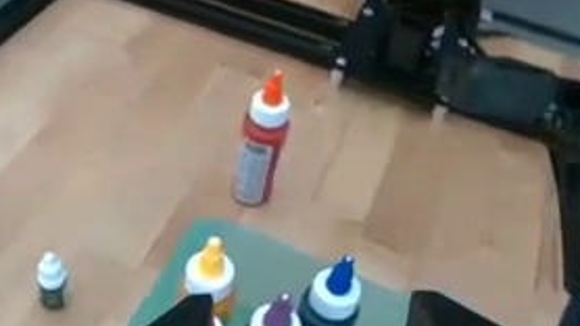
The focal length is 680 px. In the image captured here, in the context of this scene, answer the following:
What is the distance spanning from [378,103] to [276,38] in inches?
5.06

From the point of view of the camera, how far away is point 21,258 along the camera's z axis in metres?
0.47

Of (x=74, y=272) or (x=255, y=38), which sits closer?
(x=74, y=272)

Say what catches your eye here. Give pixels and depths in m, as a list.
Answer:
- orange-capped bottle (261, 143): 0.505 m

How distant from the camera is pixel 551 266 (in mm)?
568

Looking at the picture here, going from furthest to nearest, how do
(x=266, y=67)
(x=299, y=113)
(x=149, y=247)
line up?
(x=266, y=67) > (x=299, y=113) > (x=149, y=247)

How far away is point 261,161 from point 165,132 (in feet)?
0.41

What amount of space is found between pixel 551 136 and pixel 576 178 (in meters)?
0.03

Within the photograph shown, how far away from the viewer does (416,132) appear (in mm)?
666

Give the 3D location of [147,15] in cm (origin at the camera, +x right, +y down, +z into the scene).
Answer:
(-15.5, -15.8, 73.1)

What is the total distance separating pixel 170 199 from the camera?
541mm

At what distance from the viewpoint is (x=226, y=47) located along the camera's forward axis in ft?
2.34

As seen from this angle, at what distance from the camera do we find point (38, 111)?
23.22 inches

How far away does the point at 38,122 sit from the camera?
578mm

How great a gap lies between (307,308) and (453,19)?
1.361ft

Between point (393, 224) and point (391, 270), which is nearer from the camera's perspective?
point (391, 270)

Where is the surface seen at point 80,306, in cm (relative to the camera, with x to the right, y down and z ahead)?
(-14.6, 9.9, 45.3)

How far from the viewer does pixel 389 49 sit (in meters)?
0.69
